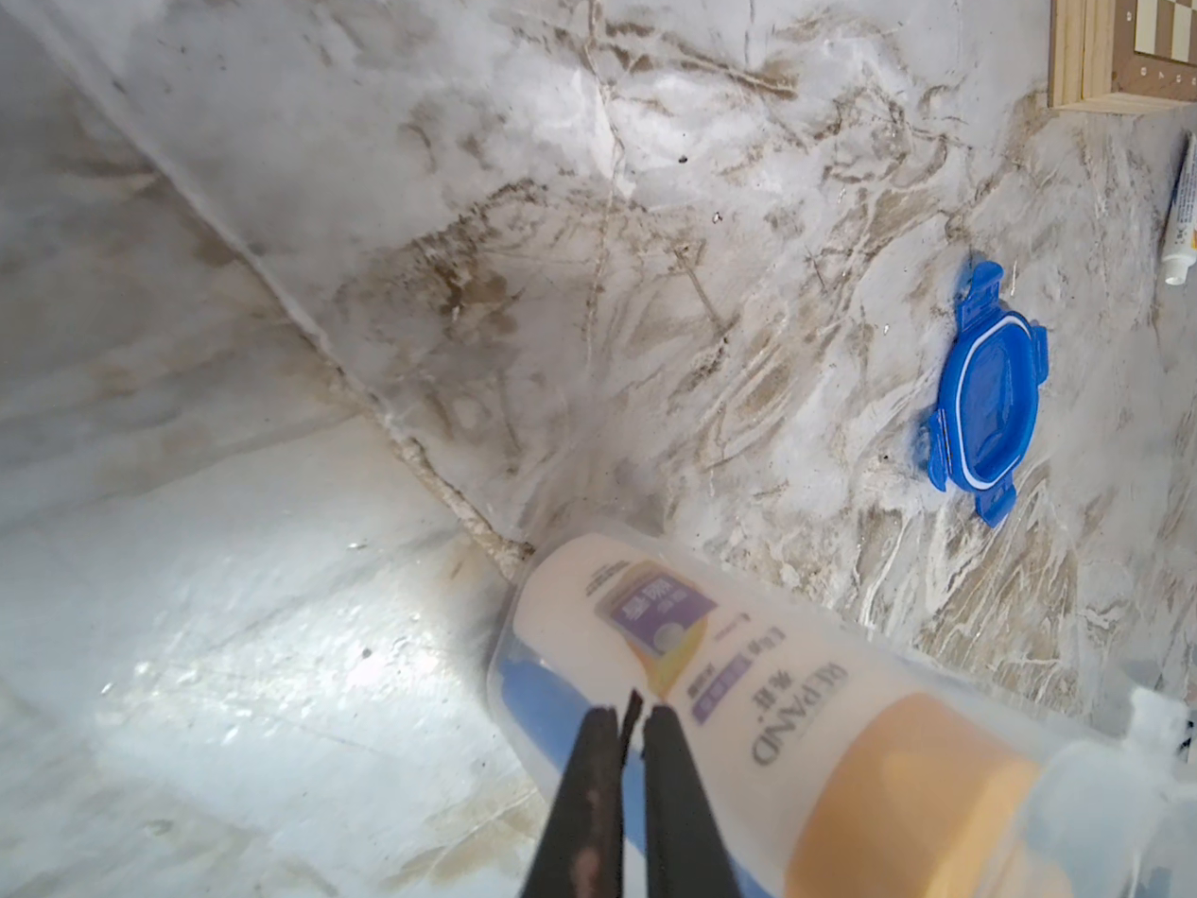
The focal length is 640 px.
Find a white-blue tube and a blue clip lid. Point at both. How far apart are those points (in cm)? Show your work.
White-blue tube: at (1180, 214), depth ≈ 44.0 cm
Blue clip lid: at (986, 390), depth ≈ 31.9 cm
Offset in the image plane ≈ 22.9 cm
Depth offset = 44.0 − 31.9 = 12.1 cm
Total distance = √(offset in the image plane² + depth offset²) = √(22.9² + 12.1²) = 25.9 cm
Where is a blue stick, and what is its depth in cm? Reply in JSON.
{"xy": [542, 710], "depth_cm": 14.6}
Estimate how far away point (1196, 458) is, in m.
0.555
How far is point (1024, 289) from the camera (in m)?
0.335
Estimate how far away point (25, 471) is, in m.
0.117
